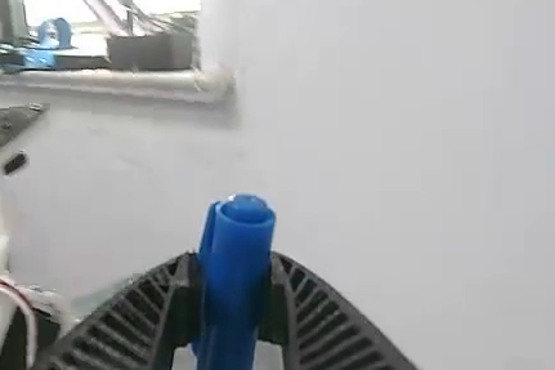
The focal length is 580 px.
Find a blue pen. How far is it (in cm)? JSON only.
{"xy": [235, 249], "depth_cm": 11.2}
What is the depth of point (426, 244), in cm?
58.6
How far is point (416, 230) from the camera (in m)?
0.59
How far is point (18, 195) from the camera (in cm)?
136.7
